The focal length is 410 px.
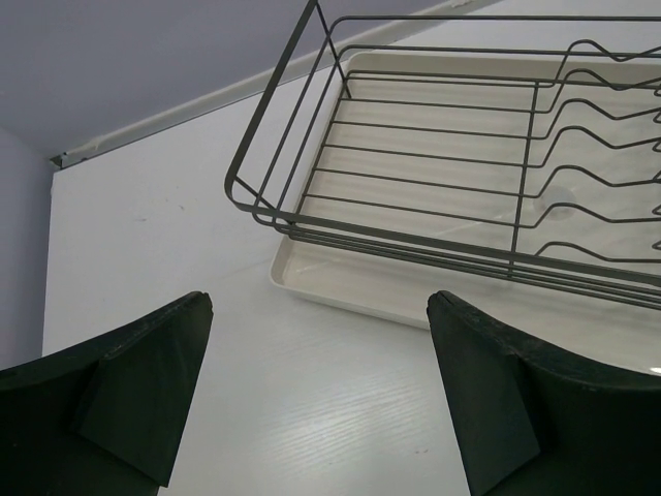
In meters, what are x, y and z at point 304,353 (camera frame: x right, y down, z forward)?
(-0.027, 0.092, 0.370)

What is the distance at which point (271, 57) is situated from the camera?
1.768 ft

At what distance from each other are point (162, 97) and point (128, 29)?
0.098 metres

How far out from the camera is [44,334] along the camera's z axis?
0.441 metres

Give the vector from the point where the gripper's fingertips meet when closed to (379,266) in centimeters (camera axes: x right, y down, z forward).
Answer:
(4.7, -0.5, 21.6)

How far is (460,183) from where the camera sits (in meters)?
0.369

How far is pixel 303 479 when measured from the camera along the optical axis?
0.327 meters

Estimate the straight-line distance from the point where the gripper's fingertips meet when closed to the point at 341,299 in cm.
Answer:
21.3

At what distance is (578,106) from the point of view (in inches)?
14.97

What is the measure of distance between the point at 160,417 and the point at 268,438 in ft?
0.864

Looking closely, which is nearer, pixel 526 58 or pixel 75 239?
pixel 526 58

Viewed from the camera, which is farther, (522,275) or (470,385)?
(522,275)

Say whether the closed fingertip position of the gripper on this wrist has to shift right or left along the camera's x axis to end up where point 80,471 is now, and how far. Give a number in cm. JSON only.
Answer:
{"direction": "left", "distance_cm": 4.2}

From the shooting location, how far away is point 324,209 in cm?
38.6

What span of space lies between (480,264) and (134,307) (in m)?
0.351

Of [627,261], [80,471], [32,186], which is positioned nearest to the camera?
[80,471]

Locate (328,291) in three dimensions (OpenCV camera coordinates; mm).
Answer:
(-4, 35, 367)

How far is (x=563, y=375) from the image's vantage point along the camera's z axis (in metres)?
0.069

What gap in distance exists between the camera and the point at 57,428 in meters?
0.069

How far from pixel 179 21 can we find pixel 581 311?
516mm

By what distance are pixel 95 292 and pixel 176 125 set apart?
0.799 feet

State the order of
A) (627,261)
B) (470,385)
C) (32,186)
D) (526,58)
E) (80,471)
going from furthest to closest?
(32,186)
(526,58)
(627,261)
(470,385)
(80,471)

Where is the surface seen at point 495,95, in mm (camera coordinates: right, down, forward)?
(162, -158, 402)

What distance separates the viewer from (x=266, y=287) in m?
0.406

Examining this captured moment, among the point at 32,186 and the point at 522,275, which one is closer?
the point at 522,275

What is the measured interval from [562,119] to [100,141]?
58.2 cm

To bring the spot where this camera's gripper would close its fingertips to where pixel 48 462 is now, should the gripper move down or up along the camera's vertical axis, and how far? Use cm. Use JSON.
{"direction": "down", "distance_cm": 1.9}
